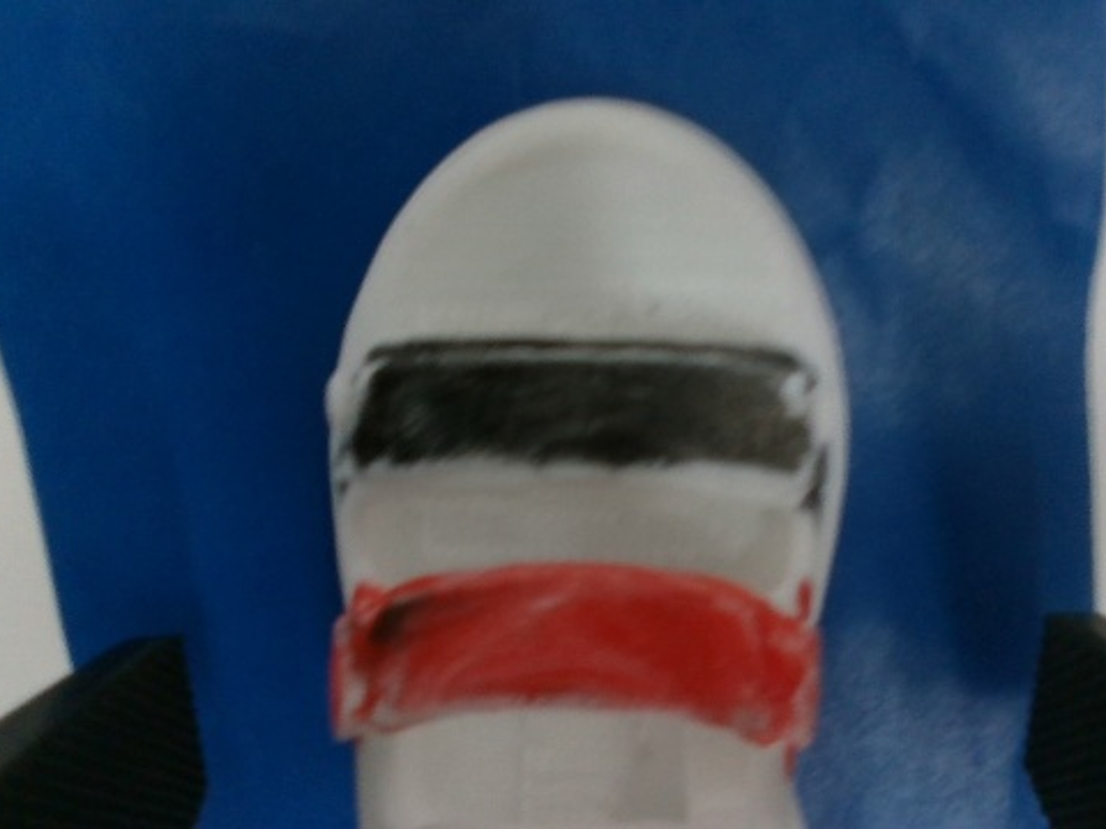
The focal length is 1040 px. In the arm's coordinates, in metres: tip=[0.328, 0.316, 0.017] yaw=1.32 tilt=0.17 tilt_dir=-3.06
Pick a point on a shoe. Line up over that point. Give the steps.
Shoe: at (584, 530)
Where the gripper would land: (653, 690)
Error right in the picture ≈ -0.007 m
Error up in the picture ≈ 0.022 m
Picture right, in the arm's axes = (cos(yaw), sin(yaw)) = (cos(1.32), sin(1.32)) = (0.248, 0.969)
Picture up, in the arm's axes = (-sin(yaw), cos(yaw)) = (-0.969, 0.248)
Move = error right × picture right + error up × picture up = -0.007 × (0.248, 0.969) + 0.022 × (-0.969, 0.248) = (-0.023, -0.001) m
Goal = tip + move = (0.328, 0.316) + (-0.023, -0.001) = (0.305, 0.315) m
Length of the move = √((-0.023)² + (-0.001)²) = 0.023 m
Lined up to begin with (within 0.02 m)? 0.023 ≥ 0.02, so no
